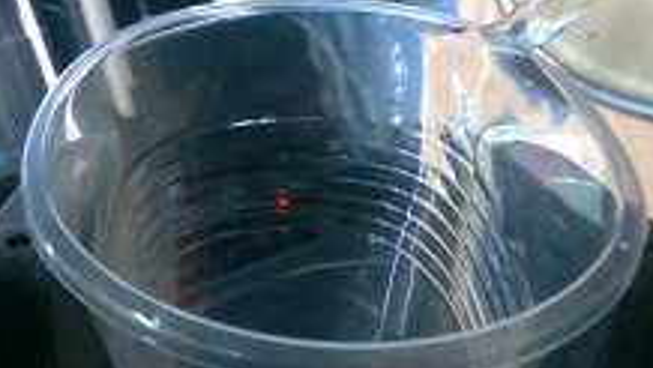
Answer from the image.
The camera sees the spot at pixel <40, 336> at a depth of 2.9 in.
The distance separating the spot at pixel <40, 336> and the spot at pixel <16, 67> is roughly 69.6 in.
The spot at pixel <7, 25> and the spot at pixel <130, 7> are 13.8 in apart.
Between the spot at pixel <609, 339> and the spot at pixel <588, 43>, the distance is 3.7 in.
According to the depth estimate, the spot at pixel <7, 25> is 62.7 in from the camera.
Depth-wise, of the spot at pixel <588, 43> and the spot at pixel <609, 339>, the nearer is the spot at pixel <609, 339>.
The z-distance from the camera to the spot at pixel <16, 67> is 63.9 in.
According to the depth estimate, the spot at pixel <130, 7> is 70.8 in from the camera.
